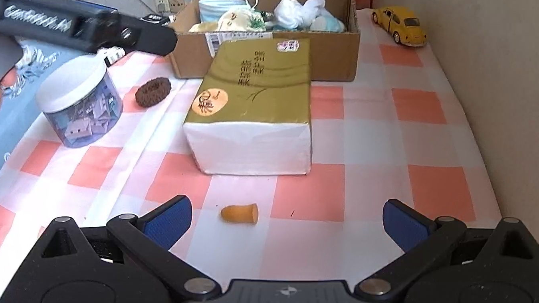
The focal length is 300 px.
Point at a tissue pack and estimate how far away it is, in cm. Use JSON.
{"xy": [246, 122], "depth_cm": 20.9}
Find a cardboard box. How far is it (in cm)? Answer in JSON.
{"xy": [335, 52], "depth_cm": 31.1}
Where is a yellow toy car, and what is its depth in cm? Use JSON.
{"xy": [399, 22], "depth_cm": 39.7}
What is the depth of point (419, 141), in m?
0.266
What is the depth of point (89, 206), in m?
0.225
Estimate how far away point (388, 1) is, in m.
0.673
